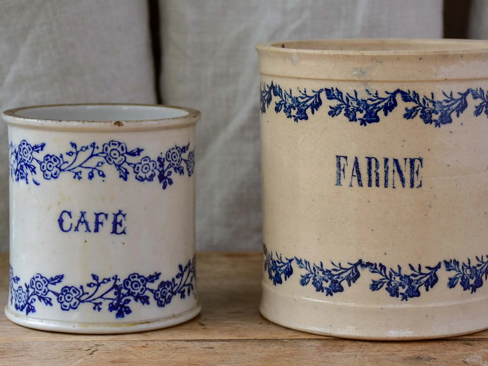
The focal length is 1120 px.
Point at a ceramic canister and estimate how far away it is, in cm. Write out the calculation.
Location: (383, 184)
Endpoints: (379, 337), (388, 39)
Apparent span = sqrt((388 - 379)^2 + (337 - 39)^2) = 298 px
True span ≈ 16.5 cm
Distance = focal length * true span / apparent span = 1120 * 16.5 / 298 = 62.0 cm
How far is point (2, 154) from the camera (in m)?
0.810
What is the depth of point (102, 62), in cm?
80.0
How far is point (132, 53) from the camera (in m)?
0.804
